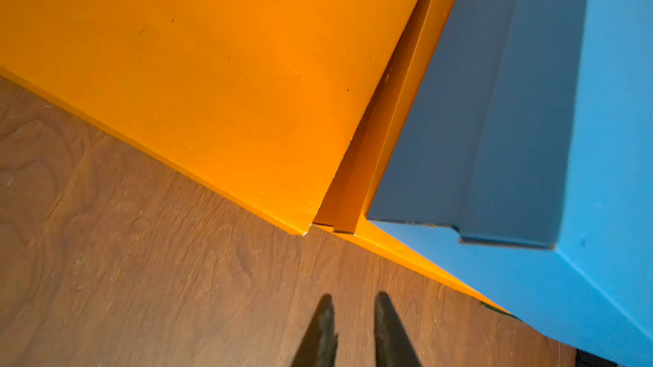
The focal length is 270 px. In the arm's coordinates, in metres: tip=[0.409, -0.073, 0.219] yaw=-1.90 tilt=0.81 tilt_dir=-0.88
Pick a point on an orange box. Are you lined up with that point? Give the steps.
Orange box: pixel (209, 27)
Spot straight below the gripper: (258, 241)
Error right in the picture ≈ -0.058 m
Error up in the picture ≈ 0.136 m
Picture right, in the arm's axes = (cos(yaw), sin(yaw)) = (cos(-1.90), sin(-1.90)) = (-0.323, -0.946)
Picture up, in the arm's axes = (-sin(yaw), cos(yaw)) = (0.946, -0.323)
Move = error right · picture right + error up · picture up = -0.058 · (-0.323, -0.946) + 0.136 · (0.946, -0.323) = (0.147, 0.011) m
Goal = tip + move = (0.409, -0.073) + (0.147, 0.011) = (0.556, -0.062) m
Distance to move = √(0.147² + 0.011²) = 0.147 m
Lined up (within 0.02 m)? 0.147 ≥ 0.02, so no
